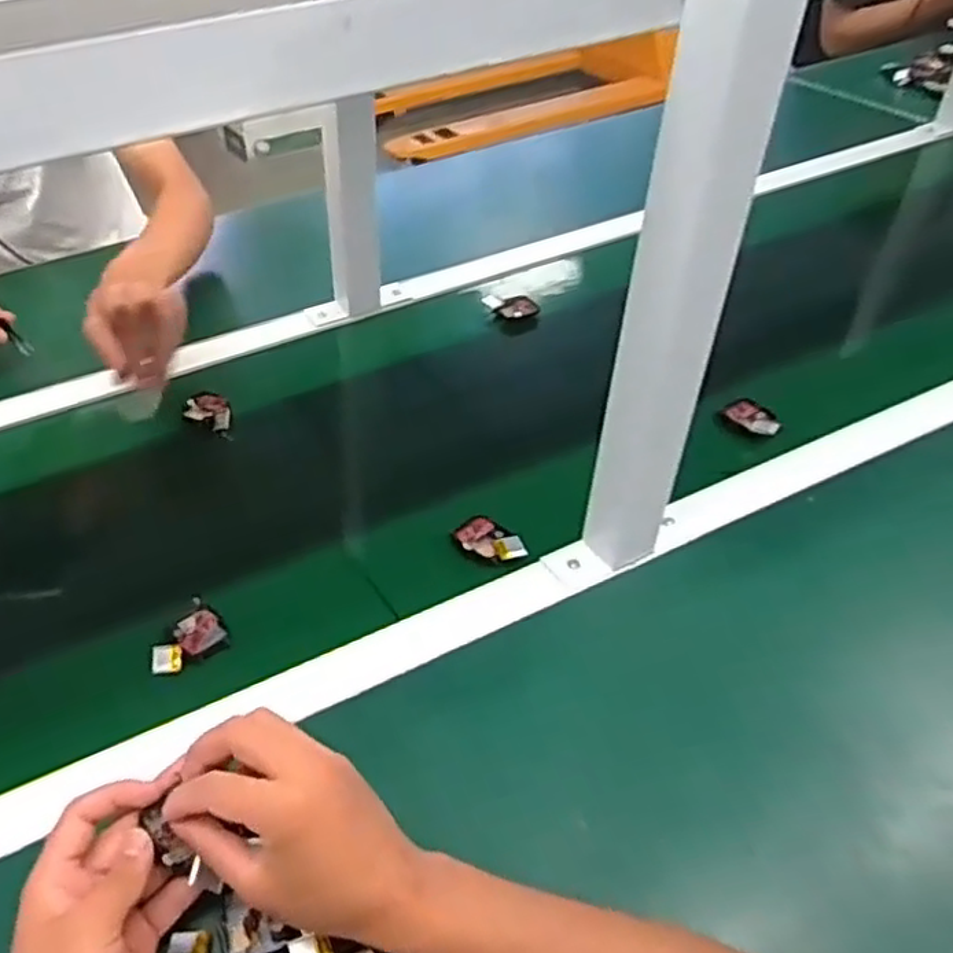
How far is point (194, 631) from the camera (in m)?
0.596
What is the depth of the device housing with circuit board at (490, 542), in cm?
66.8
